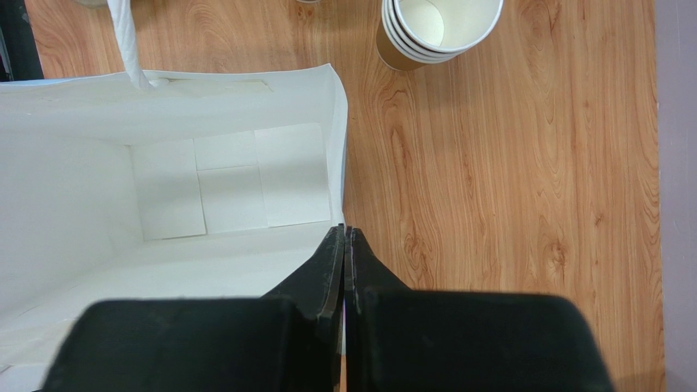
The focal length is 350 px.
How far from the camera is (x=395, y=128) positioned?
1.338ft

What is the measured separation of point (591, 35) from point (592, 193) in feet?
0.64

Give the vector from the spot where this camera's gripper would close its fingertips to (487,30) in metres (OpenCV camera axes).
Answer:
(0.112, -0.145, 0.123)

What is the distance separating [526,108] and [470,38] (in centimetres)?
18.8

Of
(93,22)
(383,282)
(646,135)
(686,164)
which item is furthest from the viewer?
(646,135)

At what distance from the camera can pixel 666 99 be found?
434 mm

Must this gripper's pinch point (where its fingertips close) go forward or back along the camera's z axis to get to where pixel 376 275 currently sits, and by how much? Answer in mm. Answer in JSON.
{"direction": "back", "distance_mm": 58}

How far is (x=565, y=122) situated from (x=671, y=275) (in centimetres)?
25.5

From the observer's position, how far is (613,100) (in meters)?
0.44

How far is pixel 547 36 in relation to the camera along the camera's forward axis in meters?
0.42

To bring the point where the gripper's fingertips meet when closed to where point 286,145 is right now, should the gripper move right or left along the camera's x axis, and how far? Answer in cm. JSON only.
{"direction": "left", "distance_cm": 6.2}

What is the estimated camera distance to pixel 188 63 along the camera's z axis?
372 millimetres

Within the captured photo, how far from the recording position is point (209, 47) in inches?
14.69

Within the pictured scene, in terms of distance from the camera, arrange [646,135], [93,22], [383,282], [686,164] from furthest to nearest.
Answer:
[646,135], [686,164], [93,22], [383,282]

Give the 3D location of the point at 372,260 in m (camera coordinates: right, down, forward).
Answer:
(0.008, 0.019, 0.104)

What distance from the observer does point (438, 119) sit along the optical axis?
0.41 meters

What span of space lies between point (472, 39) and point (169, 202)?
336 millimetres

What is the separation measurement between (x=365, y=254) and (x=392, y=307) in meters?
0.08

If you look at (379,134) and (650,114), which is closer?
(379,134)

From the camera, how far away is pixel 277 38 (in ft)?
1.25

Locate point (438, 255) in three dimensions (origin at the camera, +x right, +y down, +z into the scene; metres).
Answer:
(0.116, 0.074, 0.432)

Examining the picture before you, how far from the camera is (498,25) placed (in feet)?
1.34

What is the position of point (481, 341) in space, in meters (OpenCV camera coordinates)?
(0.012, 0.013, 0.031)

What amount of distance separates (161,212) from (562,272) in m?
0.50

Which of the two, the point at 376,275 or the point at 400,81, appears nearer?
the point at 376,275

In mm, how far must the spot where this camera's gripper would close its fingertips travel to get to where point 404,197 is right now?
279

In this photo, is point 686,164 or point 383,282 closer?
point 383,282
